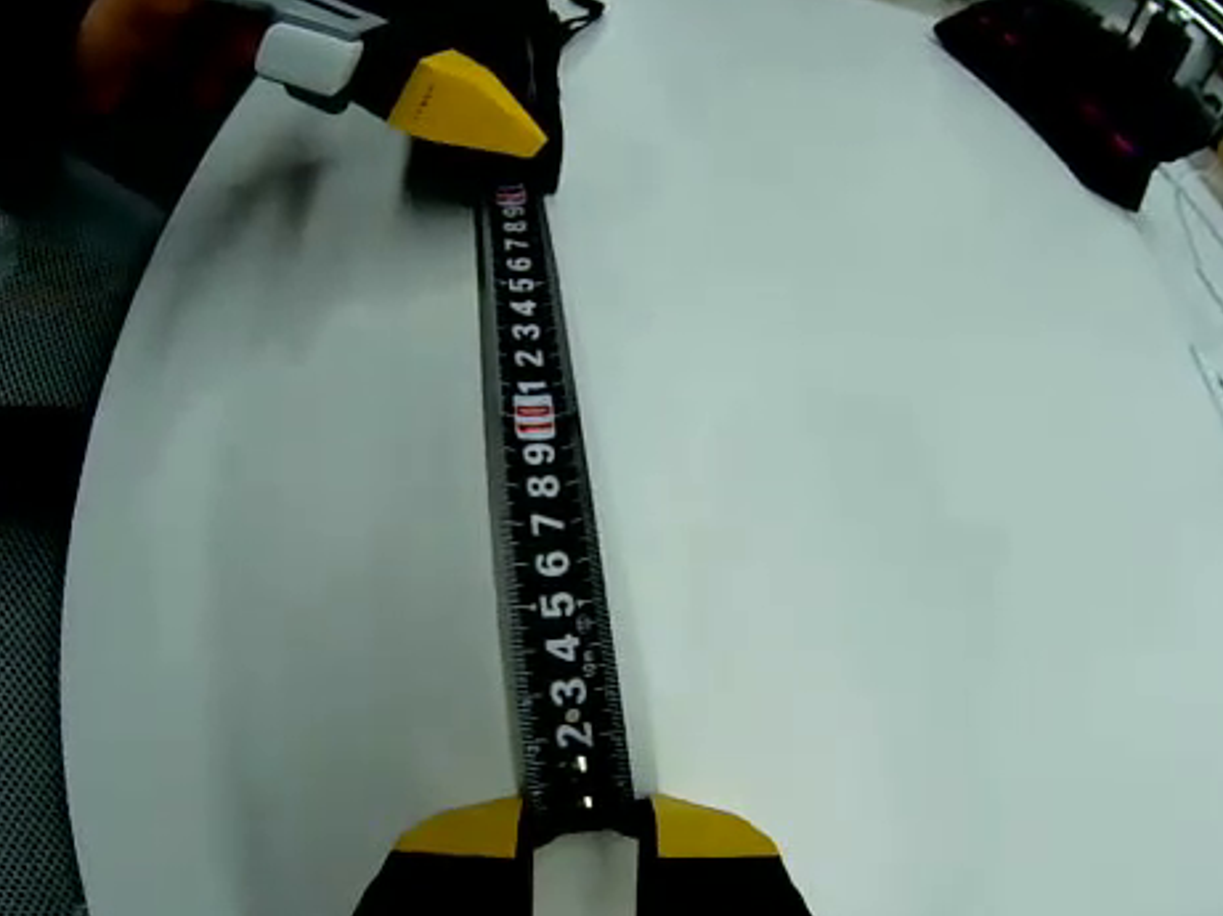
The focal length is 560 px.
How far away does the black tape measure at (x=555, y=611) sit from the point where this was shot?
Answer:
approximately 12.2 centimetres
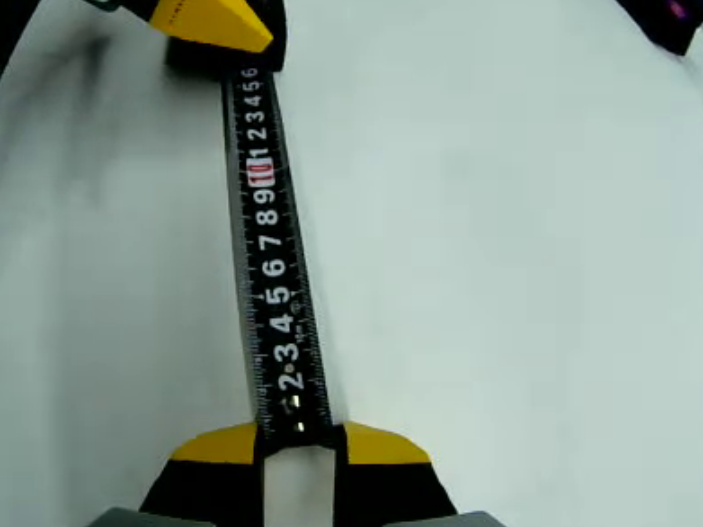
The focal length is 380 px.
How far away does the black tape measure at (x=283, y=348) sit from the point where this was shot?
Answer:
approximately 11.5 centimetres
